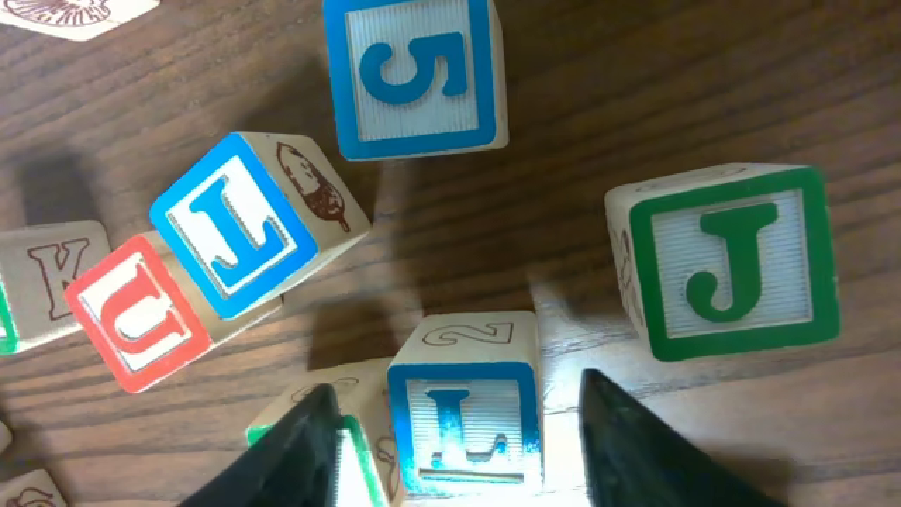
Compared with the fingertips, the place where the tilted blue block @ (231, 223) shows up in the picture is higher.
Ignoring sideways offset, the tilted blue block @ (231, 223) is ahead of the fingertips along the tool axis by 1.6 cm.
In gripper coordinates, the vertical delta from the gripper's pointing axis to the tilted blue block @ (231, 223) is 3.7 cm up.
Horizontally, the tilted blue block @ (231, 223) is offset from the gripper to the left.
